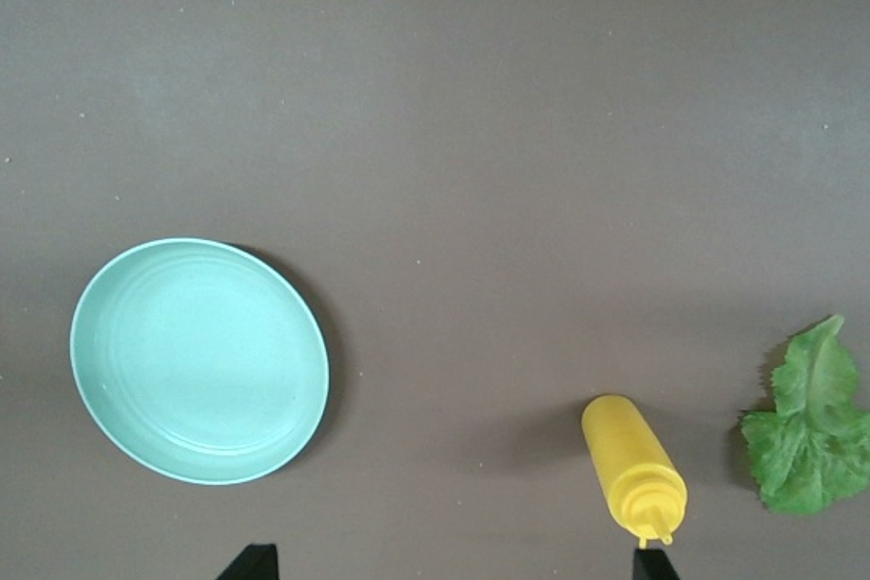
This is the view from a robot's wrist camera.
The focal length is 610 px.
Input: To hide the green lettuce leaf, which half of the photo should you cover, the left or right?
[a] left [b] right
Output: [b] right
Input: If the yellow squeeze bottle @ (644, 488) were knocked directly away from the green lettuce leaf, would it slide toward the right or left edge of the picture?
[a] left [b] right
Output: [a] left
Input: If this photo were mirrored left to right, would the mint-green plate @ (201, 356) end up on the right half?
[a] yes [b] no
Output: [a] yes
